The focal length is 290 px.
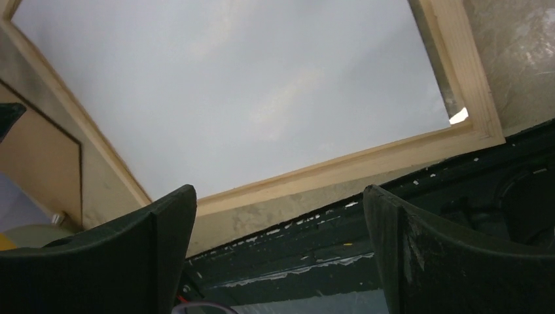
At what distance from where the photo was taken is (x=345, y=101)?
0.234 m

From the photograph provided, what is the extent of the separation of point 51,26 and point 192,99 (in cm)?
19.9

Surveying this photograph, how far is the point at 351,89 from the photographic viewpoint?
22.7 centimetres

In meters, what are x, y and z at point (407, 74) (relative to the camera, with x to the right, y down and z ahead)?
(0.090, -0.063, 0.204)

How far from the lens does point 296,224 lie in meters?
0.328

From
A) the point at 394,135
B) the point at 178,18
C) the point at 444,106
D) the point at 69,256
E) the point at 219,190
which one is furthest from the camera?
the point at 219,190

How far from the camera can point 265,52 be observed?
24.0cm

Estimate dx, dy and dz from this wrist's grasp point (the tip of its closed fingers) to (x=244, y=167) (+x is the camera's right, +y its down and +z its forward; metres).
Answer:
(-0.041, -0.009, 0.166)

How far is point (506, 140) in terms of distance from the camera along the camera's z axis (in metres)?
0.201

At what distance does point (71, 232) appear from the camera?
0.598 meters

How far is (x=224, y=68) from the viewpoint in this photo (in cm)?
26.4

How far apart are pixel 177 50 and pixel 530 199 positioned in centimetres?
30.1

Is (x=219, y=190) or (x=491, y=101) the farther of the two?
(x=219, y=190)

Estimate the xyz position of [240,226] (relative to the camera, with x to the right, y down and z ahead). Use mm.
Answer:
(-56, 85, 376)

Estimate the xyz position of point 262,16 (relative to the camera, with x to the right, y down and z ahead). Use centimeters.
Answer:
(-1.7, -11.6, 22.6)

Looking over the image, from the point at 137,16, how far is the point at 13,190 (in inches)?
25.57

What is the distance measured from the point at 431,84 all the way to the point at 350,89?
0.191 feet

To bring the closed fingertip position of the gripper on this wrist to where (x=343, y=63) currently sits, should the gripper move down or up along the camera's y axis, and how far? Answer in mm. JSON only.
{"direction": "up", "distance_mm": 91}

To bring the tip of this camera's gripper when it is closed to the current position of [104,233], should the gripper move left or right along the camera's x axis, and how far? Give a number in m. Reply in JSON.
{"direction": "left", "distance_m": 0.051}

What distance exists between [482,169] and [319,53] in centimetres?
15.1

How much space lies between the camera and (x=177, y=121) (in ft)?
1.056

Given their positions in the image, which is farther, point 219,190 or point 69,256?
point 219,190

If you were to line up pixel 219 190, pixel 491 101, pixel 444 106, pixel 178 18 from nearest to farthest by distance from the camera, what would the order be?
pixel 491 101, pixel 444 106, pixel 178 18, pixel 219 190

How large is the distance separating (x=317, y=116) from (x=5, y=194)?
817 mm

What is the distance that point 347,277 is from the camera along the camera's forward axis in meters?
0.334

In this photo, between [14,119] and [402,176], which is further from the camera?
[14,119]

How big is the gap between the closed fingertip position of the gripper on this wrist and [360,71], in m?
0.124
